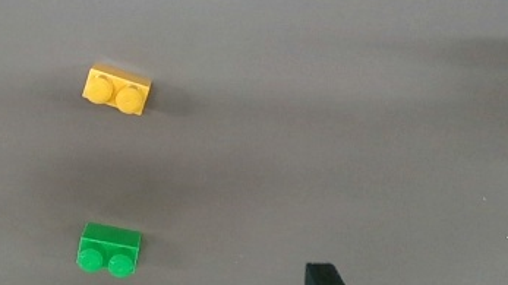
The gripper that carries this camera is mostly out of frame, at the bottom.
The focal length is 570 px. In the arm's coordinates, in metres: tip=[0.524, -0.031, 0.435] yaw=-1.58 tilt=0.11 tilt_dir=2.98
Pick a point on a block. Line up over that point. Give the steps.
Block: pixel (110, 86)
Going straight down, the gripper lands at: (172, 37)
Offset right in the image ≈ -0.061 m
Offset up in the image ≈ -0.041 m
Image right, in the arm's axes = (cos(yaw), sin(yaw)) = (cos(-1.58), sin(-1.58)) = (-0.009, -1.000)
Image up, in the arm's axes = (-sin(yaw), cos(yaw)) = (1.000, -0.009)
Move = offset right × image right + offset up × image up = -0.061 × (-0.009, -1.000) + (-0.041) × (1.000, -0.009) = (-0.040, 0.061) m
Goal = tip + move = (0.524, -0.031) + (-0.040, 0.061) = (0.484, 0.030) m
Length of the move = √((-0.040)² + 0.061²) = 0.073 m
Lined up before moving (within 0.02 m)? 0.073 ≥ 0.02, so no
